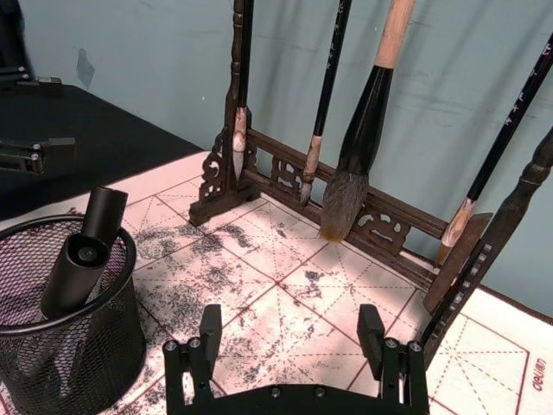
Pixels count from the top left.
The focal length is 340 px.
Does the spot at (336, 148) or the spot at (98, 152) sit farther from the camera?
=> Farther: the spot at (98, 152)
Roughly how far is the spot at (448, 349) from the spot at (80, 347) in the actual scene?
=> Roughly 10.6 in in a straight line.
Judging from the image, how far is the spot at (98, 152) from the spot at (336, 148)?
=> Approximately 13.2 in.
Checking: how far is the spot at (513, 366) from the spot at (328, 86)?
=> Just about 10.5 in.
